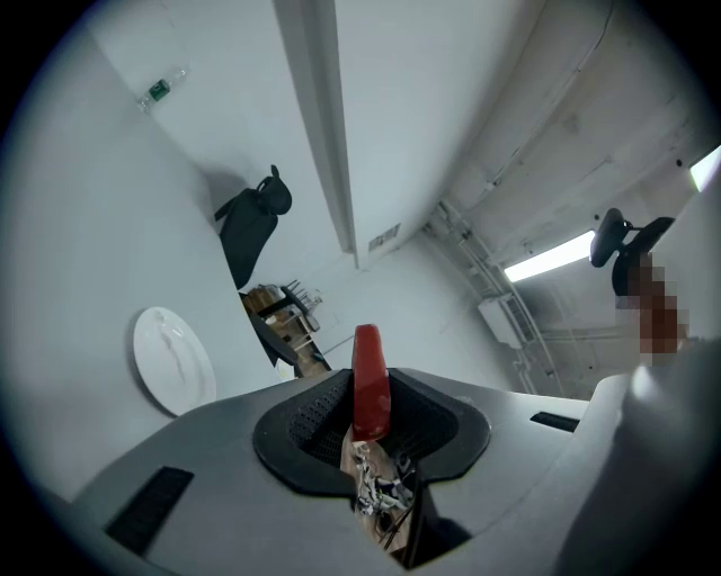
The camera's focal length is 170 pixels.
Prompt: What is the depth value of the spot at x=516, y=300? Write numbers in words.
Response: Two hundred centimetres.

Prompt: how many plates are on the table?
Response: There is one plate on the table.

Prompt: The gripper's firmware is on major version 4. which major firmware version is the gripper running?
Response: Version 4

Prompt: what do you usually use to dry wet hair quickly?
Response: A hair dryer

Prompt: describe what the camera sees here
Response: A fisheye view of a white room with a black gripper holding a red object by a white table, with a plate, a plastic bottle and black chairs around.

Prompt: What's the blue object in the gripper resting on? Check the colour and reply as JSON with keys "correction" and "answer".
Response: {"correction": "the object in the gripper is red, not blue", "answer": "it is held between the black gripper fingers"}

